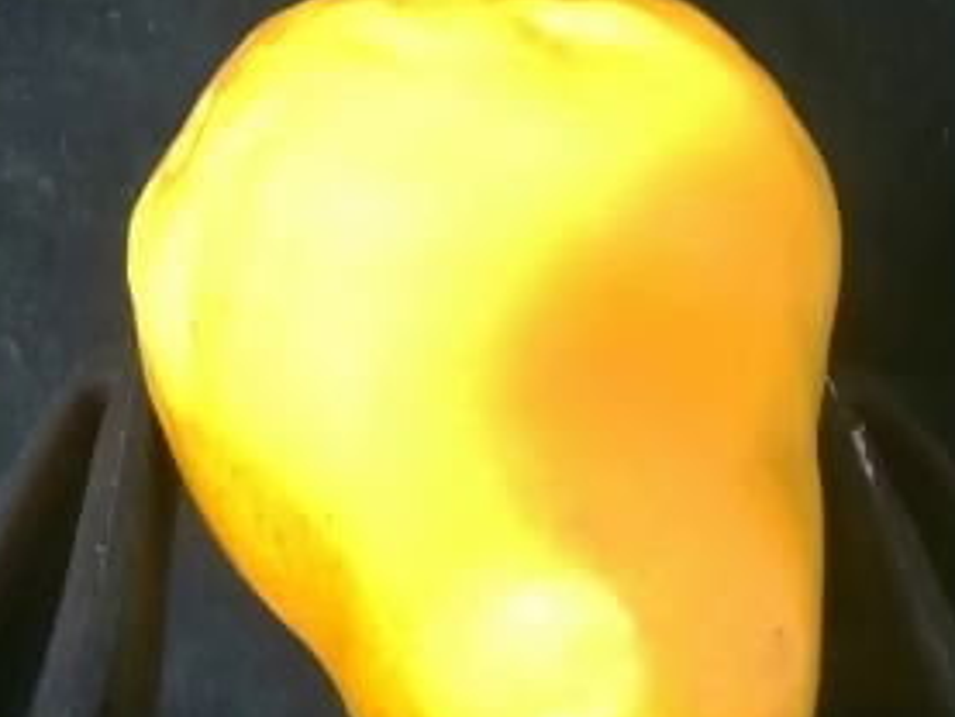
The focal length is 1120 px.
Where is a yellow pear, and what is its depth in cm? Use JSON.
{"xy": [494, 418], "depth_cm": 8.3}
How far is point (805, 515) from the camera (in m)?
0.092
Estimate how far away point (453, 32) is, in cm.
9.4
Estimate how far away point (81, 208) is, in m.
0.133
